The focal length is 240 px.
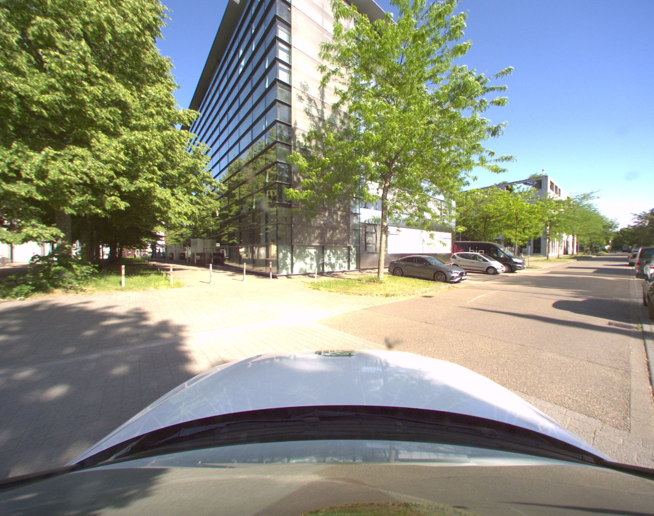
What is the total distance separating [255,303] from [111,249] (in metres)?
28.8

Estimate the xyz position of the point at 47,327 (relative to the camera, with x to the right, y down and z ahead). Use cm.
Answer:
(-585, 145, 504)

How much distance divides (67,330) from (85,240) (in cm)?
1087

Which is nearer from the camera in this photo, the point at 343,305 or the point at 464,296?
the point at 343,305

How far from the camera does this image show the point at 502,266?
18.1m

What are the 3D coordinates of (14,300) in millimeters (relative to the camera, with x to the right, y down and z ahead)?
(-9505, 1300, 7340)

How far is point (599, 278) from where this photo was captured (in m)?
15.1

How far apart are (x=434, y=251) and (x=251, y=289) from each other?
20.3 metres

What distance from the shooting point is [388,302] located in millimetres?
8396

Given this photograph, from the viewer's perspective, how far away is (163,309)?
6697mm

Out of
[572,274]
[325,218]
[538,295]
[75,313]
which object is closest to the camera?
[75,313]

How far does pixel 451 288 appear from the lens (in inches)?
462

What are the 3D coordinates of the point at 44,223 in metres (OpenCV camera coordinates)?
(-7.65, -0.88, 6.51)

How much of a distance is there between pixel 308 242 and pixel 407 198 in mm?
6076

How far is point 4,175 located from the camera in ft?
17.9

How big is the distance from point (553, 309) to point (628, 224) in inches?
3592

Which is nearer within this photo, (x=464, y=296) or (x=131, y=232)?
(x=464, y=296)

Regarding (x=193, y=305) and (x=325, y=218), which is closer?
(x=193, y=305)

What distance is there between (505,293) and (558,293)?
2075 mm

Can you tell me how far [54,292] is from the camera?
805 centimetres

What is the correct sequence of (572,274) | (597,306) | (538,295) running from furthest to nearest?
(572,274) > (538,295) > (597,306)

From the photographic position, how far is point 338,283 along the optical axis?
37.8 feet

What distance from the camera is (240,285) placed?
1085 centimetres
